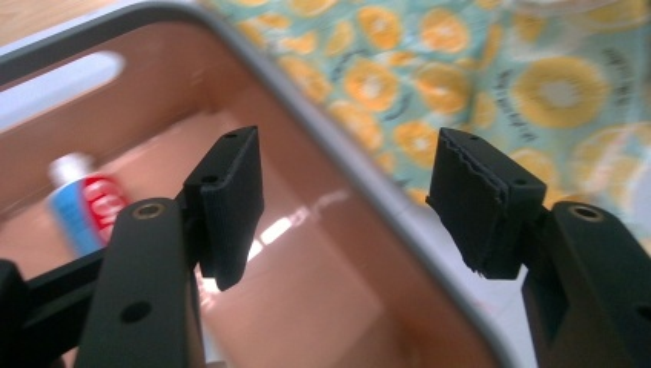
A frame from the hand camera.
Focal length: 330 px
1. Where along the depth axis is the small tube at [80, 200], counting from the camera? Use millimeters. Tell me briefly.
Around 182 mm.
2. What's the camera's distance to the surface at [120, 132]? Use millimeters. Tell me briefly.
Somewhere near 221 mm.
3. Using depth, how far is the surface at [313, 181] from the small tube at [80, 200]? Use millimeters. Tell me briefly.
Approximately 129 mm.
